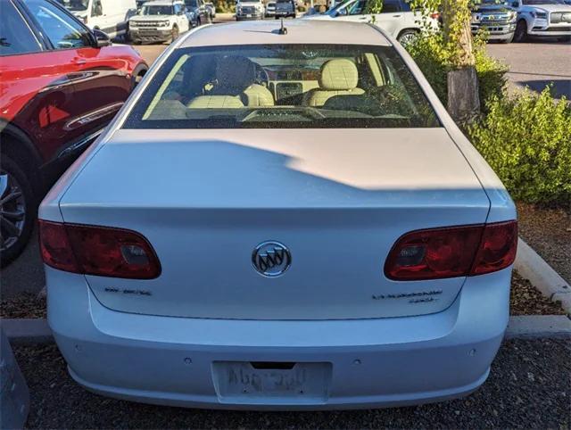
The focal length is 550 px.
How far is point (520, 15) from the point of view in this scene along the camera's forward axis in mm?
19891

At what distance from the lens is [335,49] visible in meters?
3.26

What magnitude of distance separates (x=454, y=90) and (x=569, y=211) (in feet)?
5.49

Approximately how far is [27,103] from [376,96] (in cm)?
276

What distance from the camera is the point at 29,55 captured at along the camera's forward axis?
445cm

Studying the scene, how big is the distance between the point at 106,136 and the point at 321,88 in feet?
4.31

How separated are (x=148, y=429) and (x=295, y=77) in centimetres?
221

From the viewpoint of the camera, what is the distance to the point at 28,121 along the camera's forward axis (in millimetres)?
4270

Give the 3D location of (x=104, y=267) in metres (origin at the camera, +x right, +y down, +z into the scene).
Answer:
(-0.66, 0.19, 2.02)

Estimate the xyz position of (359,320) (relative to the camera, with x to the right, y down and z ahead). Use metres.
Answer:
(0.27, 0.38, 1.97)

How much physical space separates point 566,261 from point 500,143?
1.15 m

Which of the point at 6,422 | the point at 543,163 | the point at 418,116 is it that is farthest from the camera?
the point at 543,163

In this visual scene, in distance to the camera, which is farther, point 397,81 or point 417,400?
point 397,81

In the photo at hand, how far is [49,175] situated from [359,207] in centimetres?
349

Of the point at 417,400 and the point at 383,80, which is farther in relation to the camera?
the point at 383,80

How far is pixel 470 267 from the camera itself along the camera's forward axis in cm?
200

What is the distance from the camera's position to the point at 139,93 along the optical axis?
3020 millimetres

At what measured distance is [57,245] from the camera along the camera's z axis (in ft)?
6.79

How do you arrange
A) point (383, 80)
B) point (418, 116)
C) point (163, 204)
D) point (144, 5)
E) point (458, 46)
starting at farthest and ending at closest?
point (144, 5), point (458, 46), point (383, 80), point (418, 116), point (163, 204)

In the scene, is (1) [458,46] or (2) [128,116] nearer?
(2) [128,116]

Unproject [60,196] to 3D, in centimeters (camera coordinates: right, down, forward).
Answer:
(-86, -7, 210)

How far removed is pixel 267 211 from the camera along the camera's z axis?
6.21ft

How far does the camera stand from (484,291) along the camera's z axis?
2033 millimetres
